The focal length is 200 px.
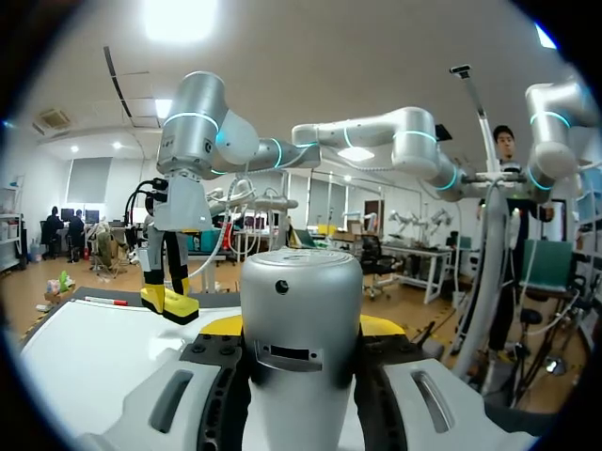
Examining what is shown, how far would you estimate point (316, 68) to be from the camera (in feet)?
5.21

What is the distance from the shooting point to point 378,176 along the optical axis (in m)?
4.65

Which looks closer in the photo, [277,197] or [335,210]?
[277,197]

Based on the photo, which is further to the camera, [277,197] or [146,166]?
[146,166]

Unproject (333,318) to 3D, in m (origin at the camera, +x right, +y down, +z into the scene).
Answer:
(0.010, 0.031, 0.066)

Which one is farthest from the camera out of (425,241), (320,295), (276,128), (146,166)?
(146,166)

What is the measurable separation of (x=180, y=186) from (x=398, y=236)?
3416 millimetres

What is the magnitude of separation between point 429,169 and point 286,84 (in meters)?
2.26

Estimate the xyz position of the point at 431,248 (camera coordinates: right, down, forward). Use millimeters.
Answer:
(1984, 254, 2699)

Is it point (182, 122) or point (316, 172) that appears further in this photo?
point (316, 172)

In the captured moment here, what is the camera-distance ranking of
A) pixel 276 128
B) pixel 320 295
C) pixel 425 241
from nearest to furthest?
pixel 320 295 → pixel 425 241 → pixel 276 128

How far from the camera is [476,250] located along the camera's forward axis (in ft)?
9.62

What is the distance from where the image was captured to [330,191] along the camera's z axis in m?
4.95

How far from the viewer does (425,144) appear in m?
0.40

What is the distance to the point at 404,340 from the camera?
7.1 centimetres

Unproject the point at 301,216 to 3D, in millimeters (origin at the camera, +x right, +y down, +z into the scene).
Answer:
(-109, -402, 5014)

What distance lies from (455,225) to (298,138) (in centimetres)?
468.6

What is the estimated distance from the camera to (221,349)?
6.6 centimetres

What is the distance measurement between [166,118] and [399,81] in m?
2.35

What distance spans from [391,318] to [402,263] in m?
1.84

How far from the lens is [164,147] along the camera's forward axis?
0.710 ft

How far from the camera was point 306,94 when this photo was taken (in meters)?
2.10

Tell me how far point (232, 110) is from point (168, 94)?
105.7cm
